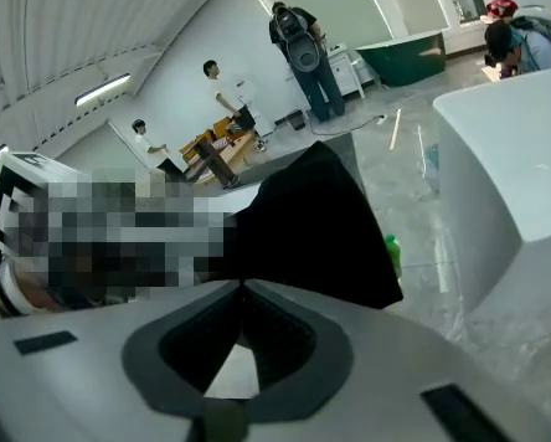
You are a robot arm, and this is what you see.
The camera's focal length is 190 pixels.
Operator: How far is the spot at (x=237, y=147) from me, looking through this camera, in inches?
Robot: About 87.4 inches
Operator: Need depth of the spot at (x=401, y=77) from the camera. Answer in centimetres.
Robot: About 192.5 centimetres
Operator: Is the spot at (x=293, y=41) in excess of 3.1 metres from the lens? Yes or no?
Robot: No
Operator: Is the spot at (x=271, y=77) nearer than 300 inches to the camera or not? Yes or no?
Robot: Yes
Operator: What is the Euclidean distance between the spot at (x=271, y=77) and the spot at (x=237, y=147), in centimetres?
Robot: About 181.1 centimetres
